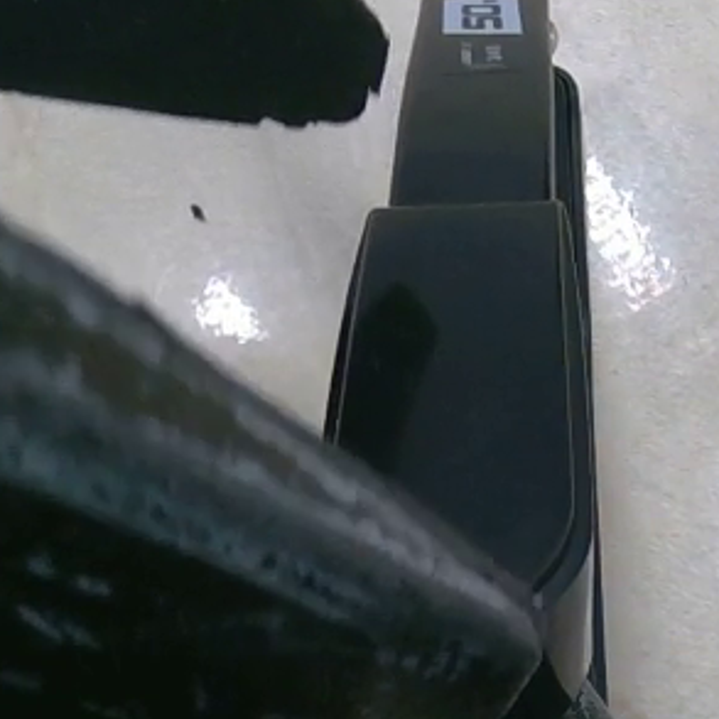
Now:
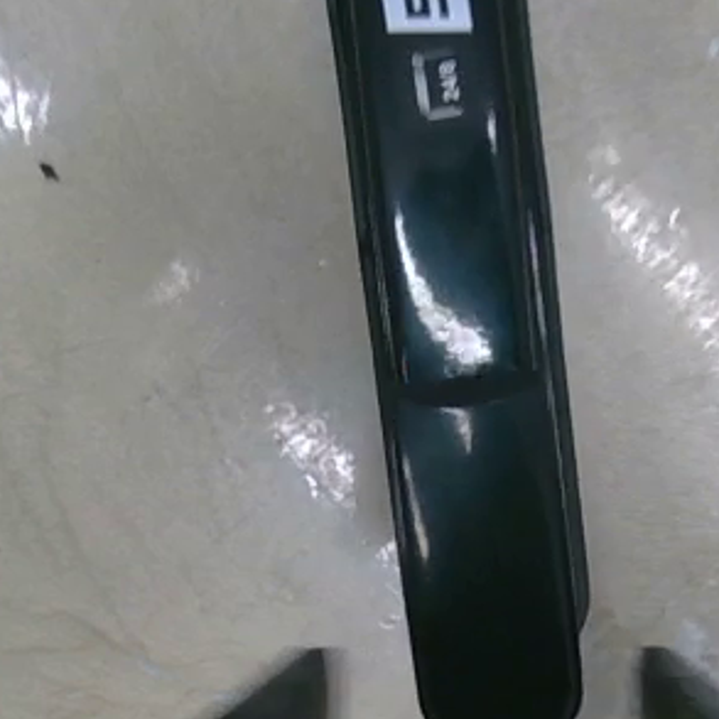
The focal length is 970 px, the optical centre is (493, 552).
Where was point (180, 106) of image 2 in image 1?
[321, 172]
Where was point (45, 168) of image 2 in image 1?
[195, 208]
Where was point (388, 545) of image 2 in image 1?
hidden
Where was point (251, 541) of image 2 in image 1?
hidden
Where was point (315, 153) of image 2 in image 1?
hidden
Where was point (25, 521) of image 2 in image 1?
hidden
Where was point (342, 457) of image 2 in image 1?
hidden
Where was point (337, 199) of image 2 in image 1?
hidden
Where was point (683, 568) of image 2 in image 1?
out of view
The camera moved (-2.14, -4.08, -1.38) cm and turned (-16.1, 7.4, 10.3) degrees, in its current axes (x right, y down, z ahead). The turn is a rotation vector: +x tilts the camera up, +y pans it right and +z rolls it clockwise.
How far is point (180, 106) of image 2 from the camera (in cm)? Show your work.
Same point in image 1: (321, 172)
Lens distortion: small
With the camera's turn undone = (321, 172) rotated by (16.1, -7.4, -10.3) degrees = (37, -155)
Shift in y = -155 − 106 = -261 px
Pixels from centre = -155 − 552 = -707 px
Depth = (focal length × move down − pixels from centre × move ahead) ÷ shift = (970 × (-4.08) − (-707) × (-1.38)) ÷ (-261) = (-3957.6 − 975.66) ÷ (-261) = -4933.26 ÷ (-261) = 18.9 cm
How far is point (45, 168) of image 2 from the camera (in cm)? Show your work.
Same point in image 1: (195, 208)
Lens distortion: small
With the camera's turn undone = (195, 208) rotated by (16.1, -7.4, -10.3) degrees = (-107, -86)
Shift in y = -86 − 168 = -254 px
Pixels from centre = -86 − 552 = -638 px
Depth = (focal length × move down − pixels from centre × move ahead) ÷ shift = (970 × (-4.08) − (-638) × (-1.38)) ÷ (-254) = (-3957.6 − 880.44) ÷ (-254) = -4838.04 ÷ (-254) = 19.0 cm
